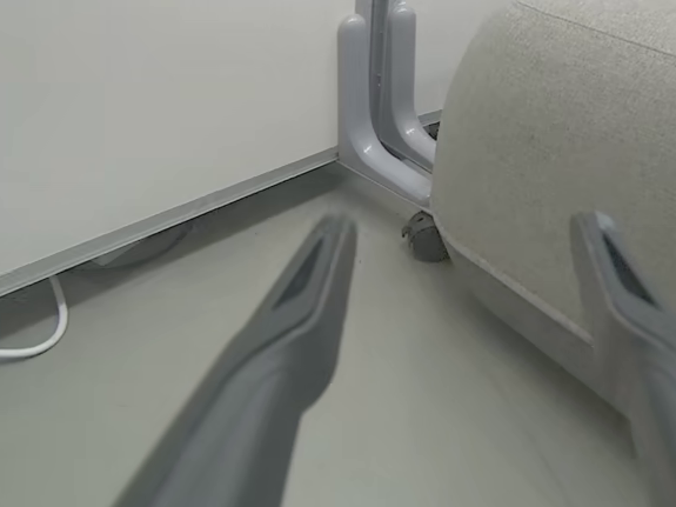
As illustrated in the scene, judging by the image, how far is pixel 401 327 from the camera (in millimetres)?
593

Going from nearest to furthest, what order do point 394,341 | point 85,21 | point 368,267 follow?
point 85,21
point 394,341
point 368,267

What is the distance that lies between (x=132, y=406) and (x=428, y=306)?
279 mm

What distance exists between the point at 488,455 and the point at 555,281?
16.4 cm

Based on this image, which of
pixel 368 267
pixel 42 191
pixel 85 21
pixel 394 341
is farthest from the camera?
pixel 368 267

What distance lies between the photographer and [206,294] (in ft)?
2.09

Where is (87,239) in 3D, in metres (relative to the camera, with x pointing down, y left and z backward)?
(-0.015, 0.218, -0.578)

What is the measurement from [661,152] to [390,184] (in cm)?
39.8

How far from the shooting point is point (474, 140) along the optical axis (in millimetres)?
442

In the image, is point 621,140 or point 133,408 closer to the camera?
point 621,140

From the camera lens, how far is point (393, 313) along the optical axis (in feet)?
2.00

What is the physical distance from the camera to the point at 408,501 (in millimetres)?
459

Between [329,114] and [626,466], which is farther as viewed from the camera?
[329,114]

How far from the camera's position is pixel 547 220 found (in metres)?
0.40

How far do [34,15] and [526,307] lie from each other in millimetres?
432

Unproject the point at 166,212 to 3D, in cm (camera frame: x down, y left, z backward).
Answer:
(-4.2, 16.3, -61.6)

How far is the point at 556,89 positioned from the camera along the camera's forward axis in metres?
0.36

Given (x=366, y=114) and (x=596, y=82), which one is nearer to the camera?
(x=596, y=82)

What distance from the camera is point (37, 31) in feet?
1.51

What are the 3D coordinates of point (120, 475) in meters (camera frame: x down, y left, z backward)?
(0.165, 0.157, -0.494)

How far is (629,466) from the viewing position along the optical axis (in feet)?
1.50

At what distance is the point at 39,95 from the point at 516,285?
0.40m

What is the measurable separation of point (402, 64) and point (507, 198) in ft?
1.14
